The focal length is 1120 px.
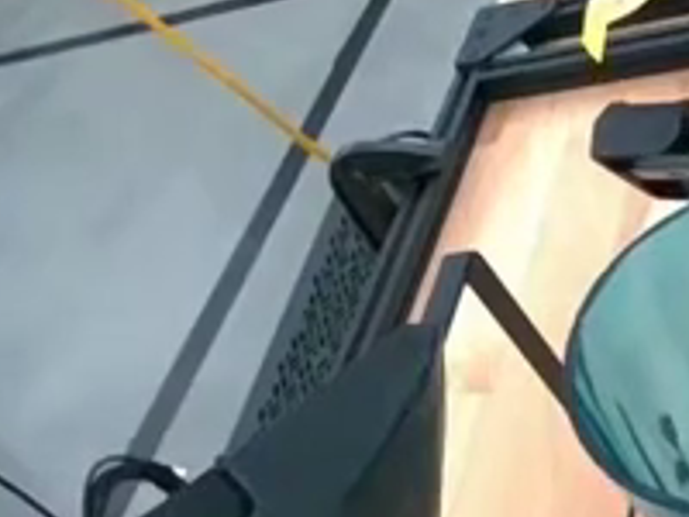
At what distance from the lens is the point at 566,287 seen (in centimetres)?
55.7

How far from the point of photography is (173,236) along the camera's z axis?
8.158 feet

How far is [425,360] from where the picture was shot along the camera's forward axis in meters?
0.098

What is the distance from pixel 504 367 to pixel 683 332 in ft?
0.910

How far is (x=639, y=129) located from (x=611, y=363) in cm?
11.8

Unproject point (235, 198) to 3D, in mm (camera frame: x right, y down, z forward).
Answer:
(-221, -133, 2473)

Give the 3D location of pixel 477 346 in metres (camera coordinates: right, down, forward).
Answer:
(0.068, 0.044, 0.559)

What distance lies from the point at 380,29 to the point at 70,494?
1.318m

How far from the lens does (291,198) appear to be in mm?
2365

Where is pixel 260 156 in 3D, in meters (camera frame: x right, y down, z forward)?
(-0.176, -0.229, 2.545)

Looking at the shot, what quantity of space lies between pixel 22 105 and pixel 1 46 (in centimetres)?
55.7

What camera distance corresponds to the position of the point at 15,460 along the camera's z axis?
2.184 meters

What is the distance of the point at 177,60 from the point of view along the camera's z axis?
311.3cm

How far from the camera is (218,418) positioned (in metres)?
1.984

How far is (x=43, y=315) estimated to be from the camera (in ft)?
8.237

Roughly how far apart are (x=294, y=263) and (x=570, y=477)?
1735mm

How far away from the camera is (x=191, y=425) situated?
200.6cm
